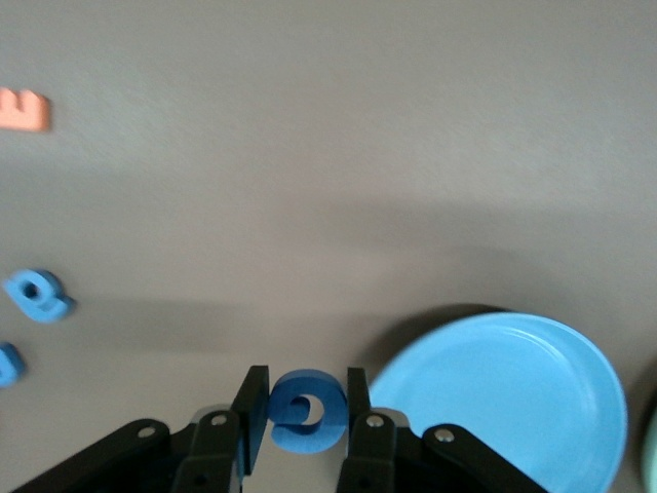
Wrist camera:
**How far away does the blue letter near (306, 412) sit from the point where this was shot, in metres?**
It's roughly 0.151 metres from the lens.

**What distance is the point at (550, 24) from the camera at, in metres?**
Its depth is about 0.246 metres.

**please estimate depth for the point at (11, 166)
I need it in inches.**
About 9.0 inches.

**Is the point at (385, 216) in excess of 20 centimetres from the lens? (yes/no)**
yes

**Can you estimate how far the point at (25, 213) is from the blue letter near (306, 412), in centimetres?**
~21.0 centimetres

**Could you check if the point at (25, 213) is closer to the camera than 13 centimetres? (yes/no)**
no

